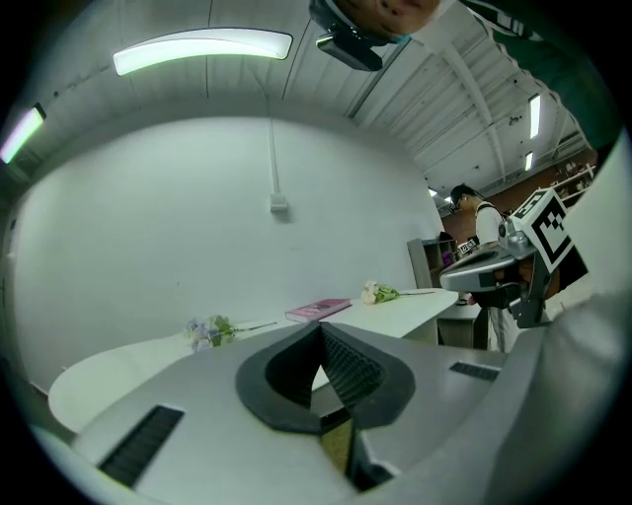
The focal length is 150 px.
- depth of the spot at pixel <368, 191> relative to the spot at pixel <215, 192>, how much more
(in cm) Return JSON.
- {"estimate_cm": 42.8}
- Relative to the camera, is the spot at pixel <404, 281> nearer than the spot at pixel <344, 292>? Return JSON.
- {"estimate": false}
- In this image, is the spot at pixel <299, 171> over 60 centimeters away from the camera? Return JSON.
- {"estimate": true}
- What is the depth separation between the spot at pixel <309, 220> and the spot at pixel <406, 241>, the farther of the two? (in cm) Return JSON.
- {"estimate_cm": 28.6}
